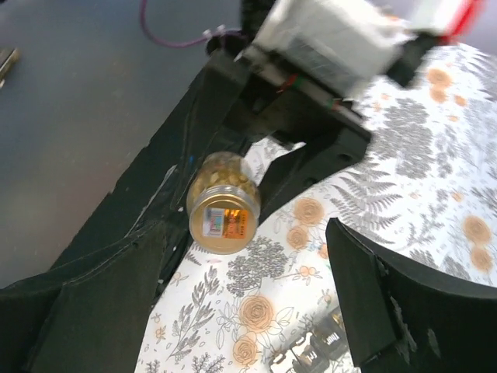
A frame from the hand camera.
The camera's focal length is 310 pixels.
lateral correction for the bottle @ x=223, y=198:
Left.
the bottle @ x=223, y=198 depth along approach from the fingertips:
2.7 cm.
